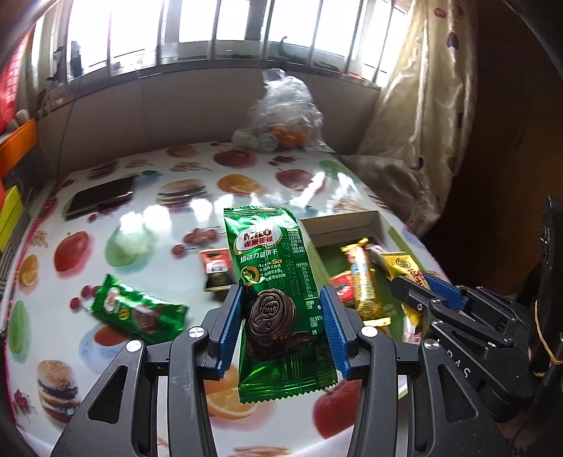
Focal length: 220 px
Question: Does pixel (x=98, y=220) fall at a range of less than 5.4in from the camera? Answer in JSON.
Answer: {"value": false}

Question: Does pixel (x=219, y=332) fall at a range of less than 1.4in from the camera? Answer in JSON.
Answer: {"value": false}

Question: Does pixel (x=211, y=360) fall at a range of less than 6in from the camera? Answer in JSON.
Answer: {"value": true}

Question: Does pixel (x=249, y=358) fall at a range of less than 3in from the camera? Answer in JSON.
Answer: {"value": false}

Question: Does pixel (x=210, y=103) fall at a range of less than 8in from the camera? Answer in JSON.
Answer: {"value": false}

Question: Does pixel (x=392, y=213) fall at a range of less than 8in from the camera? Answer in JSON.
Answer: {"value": false}

